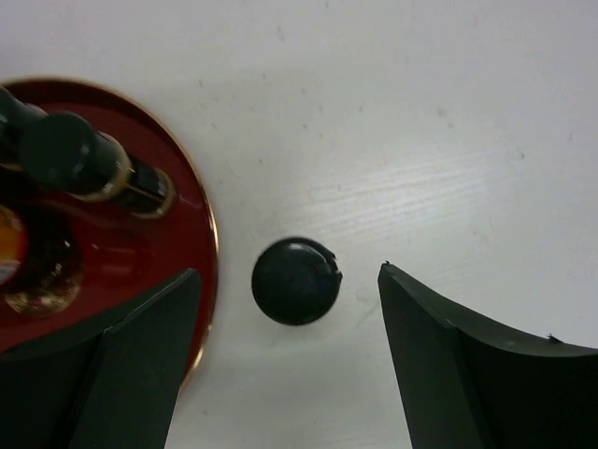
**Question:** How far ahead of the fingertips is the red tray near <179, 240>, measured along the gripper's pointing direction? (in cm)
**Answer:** about 9.1 cm

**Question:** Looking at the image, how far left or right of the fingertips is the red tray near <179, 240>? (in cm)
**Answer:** left: 8.6 cm

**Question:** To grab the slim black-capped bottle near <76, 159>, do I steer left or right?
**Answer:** left

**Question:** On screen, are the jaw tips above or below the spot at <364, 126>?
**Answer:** below

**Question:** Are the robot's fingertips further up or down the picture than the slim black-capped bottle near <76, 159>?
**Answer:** down

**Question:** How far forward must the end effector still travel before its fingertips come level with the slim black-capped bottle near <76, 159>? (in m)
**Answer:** about 0.062 m

